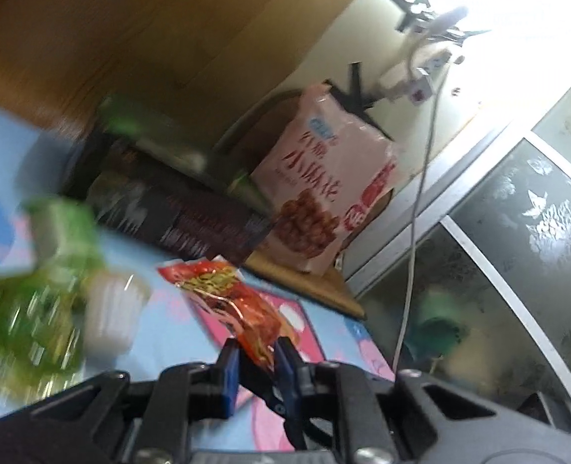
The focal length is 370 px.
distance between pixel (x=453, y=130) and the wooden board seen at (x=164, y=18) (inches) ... 24
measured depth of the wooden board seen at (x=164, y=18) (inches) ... 14
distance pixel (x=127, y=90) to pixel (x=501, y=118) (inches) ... 28
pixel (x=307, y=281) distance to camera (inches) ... 22
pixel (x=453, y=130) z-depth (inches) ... 28
